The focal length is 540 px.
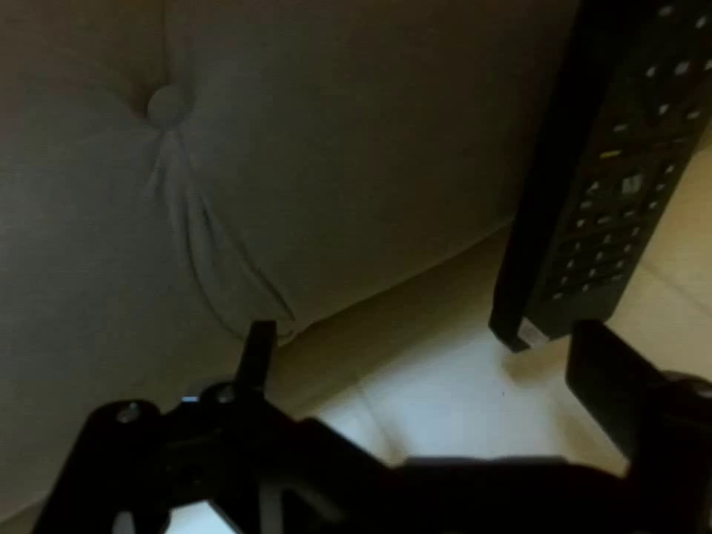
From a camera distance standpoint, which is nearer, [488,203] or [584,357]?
[584,357]

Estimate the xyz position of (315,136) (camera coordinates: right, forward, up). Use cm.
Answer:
(-1.3, 17.6, 4.2)

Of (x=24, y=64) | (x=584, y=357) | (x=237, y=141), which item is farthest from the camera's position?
(x=24, y=64)

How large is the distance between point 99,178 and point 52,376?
7.1cm

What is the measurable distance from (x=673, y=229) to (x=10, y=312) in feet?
1.07

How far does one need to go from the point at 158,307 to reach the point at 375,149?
3.68 inches

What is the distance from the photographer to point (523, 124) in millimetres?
196

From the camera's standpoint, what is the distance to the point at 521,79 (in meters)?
0.19

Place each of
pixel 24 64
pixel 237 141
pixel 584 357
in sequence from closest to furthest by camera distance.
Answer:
pixel 584 357
pixel 237 141
pixel 24 64

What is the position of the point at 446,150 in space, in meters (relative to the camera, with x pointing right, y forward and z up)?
(0.031, 0.190, 0.040)

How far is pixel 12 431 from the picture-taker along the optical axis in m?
0.18

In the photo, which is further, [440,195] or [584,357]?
[440,195]

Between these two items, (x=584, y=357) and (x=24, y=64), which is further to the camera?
(x=24, y=64)

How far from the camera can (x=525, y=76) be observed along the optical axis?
7.38 inches

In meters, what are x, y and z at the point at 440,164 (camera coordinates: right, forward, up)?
(0.029, 0.191, 0.036)

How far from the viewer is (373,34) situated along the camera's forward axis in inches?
7.08

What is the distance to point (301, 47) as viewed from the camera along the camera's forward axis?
181 millimetres

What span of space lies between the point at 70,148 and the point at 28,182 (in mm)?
19

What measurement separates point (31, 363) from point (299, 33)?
14.4 cm

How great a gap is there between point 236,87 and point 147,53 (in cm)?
5.0

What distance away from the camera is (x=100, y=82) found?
20.3 centimetres

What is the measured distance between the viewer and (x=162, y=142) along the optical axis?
7.50 inches

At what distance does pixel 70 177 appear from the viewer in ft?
0.62
